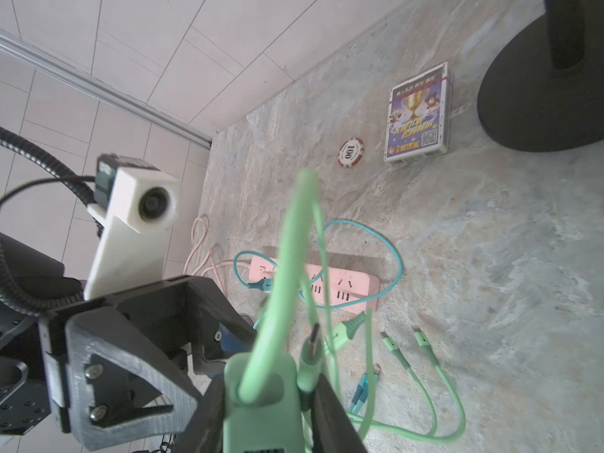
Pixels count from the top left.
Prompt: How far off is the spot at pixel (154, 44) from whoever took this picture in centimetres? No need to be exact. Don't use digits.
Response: Fifty-one centimetres.

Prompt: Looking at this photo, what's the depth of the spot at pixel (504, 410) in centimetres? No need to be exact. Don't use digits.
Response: Twenty-two centimetres.

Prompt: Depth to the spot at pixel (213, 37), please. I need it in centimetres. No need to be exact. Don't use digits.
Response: Forty-nine centimetres.

